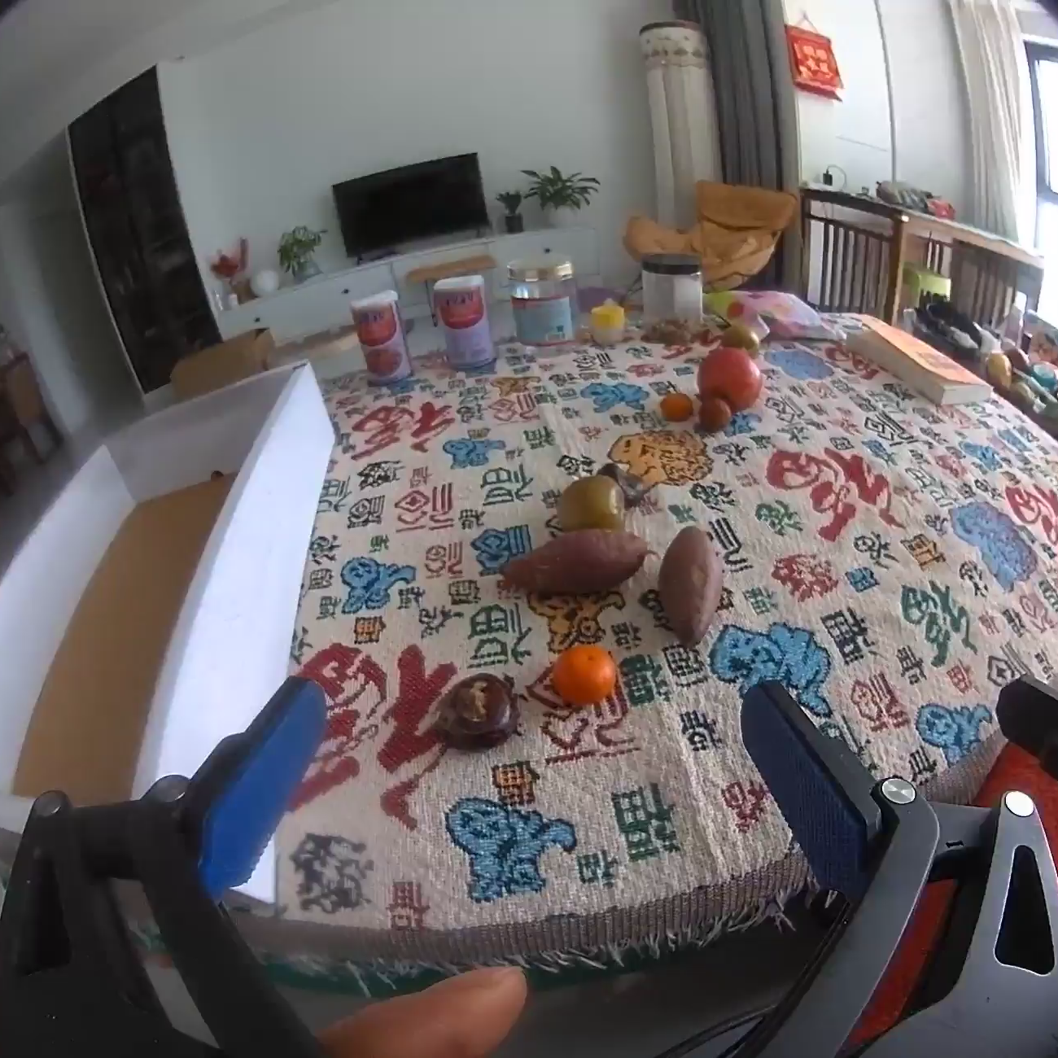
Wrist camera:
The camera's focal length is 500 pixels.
**Question:** Camera's view: is rightward or leftward the way to push the dark wrinkled fruit at [479, 710] so it ends up touching the red apple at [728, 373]?
**Answer:** Rightward.

**Question:** Plotting raw top-origin pixel (x, y) centers on a standard y-up chart, which point sits nearer the chart's top, the red apple or the dark wrinkled fruit at [479, 710]?
**Answer:** The dark wrinkled fruit.

**Question:** If you slide a sheet of paper down over the printed photo from its top edge, which of the dark wrinkled fruit at [479, 710] or the red apple gets hidden first?
**Answer:** The red apple.

**Question:** If x were measured rightward from the left edge, which of the red apple and the image centre would have the higher x, the centre or the object?
**Answer:** The object.

**Question:** Switching sharp focus from the small orange at [583, 677] to the red apple, should the focus distance move farther or nearer?
**Answer:** Farther.

